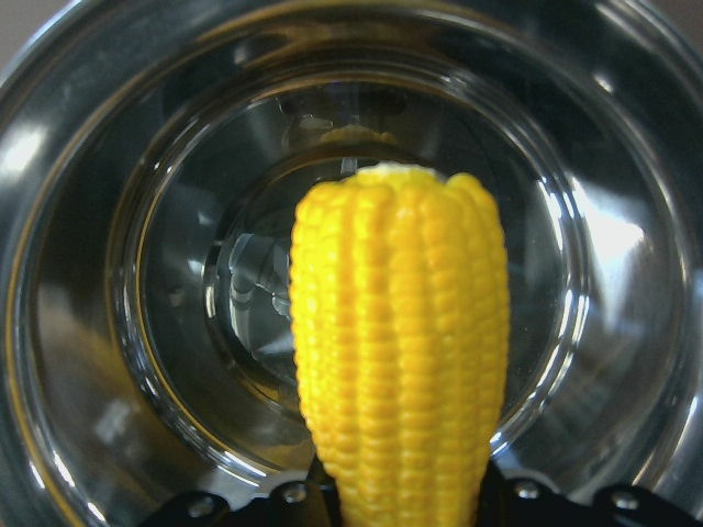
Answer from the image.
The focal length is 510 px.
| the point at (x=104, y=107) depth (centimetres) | 14 |
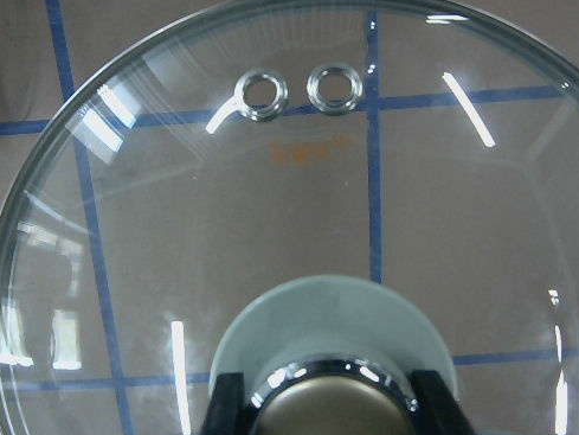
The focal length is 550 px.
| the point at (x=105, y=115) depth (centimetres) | 21 |
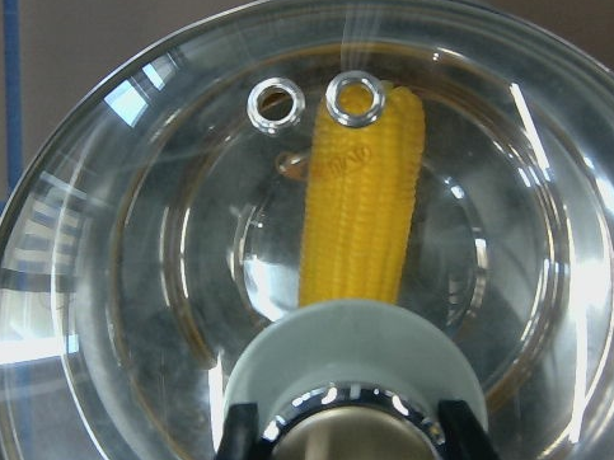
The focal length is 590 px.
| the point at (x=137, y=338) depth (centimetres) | 26 |
